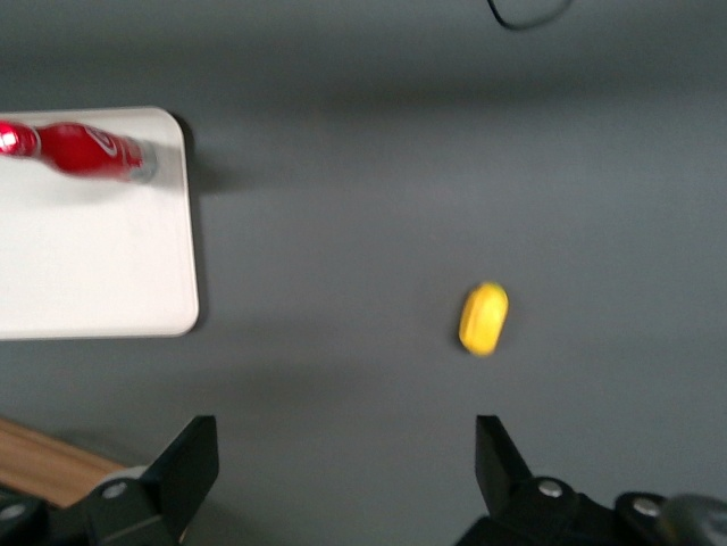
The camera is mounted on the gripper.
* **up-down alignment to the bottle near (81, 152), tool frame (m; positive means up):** 0.131
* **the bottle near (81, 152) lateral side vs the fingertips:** left
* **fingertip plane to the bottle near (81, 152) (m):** 0.253
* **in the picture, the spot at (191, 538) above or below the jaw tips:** below
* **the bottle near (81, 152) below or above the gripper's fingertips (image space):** above
